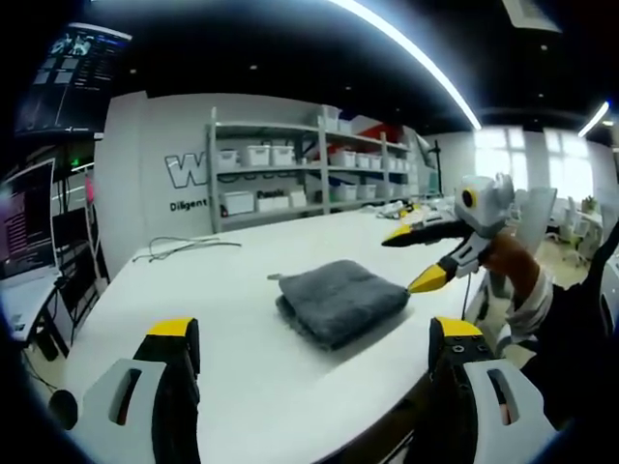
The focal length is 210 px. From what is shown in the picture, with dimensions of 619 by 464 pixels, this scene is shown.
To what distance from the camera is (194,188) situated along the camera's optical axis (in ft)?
7.893

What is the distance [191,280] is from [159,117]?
281.8cm

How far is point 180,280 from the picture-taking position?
0.490m

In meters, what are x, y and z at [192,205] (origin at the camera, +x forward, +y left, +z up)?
(2.417, 1.618, 0.356)

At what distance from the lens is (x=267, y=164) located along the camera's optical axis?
2329mm

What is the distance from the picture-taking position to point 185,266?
1.980ft

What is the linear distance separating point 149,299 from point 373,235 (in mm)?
858

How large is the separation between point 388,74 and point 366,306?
364.9 cm

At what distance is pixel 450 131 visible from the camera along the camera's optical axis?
4.618 m

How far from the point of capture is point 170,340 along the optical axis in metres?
0.069

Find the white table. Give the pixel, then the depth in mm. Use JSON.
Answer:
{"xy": [193, 290], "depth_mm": 440}

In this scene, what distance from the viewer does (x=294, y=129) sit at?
2533mm

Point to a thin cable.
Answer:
(184, 246)

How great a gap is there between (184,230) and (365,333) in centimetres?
277.7

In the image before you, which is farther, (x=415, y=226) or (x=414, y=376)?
(x=415, y=226)

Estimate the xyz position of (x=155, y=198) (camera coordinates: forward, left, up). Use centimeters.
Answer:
(207.0, 205.5, 43.3)

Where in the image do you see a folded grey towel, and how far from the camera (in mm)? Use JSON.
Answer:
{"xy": [340, 300], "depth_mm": 292}

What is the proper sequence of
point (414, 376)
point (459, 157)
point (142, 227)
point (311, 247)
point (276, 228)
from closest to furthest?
point (414, 376) < point (311, 247) < point (276, 228) < point (142, 227) < point (459, 157)

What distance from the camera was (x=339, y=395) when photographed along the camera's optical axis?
0.579 feet

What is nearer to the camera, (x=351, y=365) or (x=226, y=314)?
(x=351, y=365)
